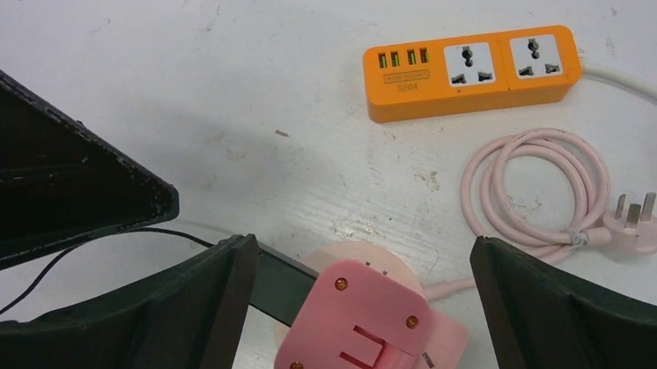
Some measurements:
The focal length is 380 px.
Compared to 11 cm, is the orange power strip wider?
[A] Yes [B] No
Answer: [B] No
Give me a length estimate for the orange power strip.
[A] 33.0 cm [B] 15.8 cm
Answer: [B] 15.8 cm
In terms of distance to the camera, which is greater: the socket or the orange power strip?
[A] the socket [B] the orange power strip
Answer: [B] the orange power strip
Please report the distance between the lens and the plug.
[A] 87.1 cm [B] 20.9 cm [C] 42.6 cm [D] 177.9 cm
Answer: [B] 20.9 cm
